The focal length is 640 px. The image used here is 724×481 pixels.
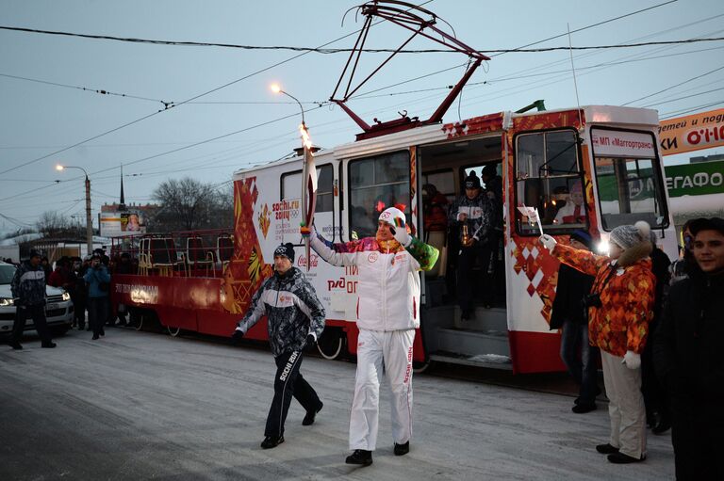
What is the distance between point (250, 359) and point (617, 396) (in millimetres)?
6894

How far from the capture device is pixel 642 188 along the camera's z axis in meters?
7.54

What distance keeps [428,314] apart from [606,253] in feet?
8.23

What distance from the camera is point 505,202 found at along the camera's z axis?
7539mm

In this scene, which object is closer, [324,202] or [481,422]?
[481,422]

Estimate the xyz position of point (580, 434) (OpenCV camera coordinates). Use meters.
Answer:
(1.97, 1.75, 5.76)

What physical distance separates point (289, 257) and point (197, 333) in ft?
31.4

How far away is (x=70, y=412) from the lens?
7082 millimetres

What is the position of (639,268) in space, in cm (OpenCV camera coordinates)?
(216, 22, 496)

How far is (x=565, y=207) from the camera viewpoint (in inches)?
285

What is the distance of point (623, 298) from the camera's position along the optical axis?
495cm

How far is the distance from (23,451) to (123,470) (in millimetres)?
1293

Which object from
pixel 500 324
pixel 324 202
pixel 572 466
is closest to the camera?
pixel 572 466

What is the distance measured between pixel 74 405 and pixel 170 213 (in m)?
64.8

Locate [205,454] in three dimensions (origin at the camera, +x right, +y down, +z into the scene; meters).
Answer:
(-1.34, 1.84, 5.49)

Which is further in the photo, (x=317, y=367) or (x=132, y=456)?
(x=317, y=367)

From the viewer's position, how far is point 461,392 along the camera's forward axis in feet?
24.9

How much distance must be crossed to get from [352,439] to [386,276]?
136 cm

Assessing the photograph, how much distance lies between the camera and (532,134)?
738 cm

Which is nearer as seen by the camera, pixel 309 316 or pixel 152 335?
pixel 309 316

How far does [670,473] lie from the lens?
4.71 metres

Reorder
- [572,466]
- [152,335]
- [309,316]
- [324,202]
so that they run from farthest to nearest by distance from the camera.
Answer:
[152,335]
[324,202]
[309,316]
[572,466]

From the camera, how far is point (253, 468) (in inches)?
201
